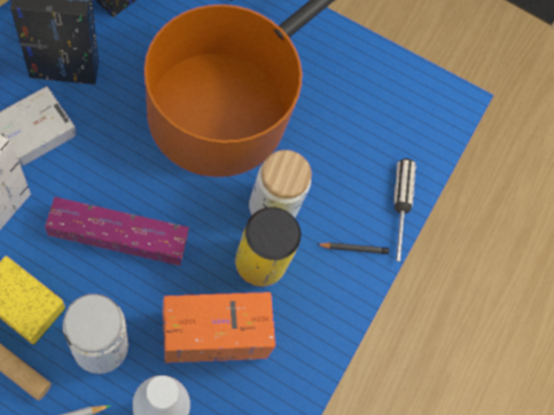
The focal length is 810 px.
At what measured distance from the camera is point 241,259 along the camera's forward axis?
1000mm

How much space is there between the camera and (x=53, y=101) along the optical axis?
1066 mm

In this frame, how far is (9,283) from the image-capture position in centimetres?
95.9

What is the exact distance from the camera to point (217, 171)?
3.517ft

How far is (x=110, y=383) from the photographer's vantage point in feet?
3.195

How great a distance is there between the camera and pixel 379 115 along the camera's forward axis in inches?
45.72

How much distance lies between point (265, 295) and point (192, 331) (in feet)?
0.321

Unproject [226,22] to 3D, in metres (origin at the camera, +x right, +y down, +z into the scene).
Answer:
(-0.068, -0.249, 1.086)

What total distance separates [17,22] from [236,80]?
0.318 m

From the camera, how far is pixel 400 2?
2.265m

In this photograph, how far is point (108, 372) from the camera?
0.978m

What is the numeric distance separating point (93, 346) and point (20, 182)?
0.853 feet

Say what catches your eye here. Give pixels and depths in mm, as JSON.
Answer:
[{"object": "pencil", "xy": [356, 248], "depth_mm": 1074}, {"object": "box", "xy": [33, 125], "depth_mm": 1049}, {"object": "sponge", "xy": [20, 300], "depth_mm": 954}]

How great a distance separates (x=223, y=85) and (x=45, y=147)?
0.867ft

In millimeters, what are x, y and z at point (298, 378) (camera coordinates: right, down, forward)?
(26, 212, 1011)
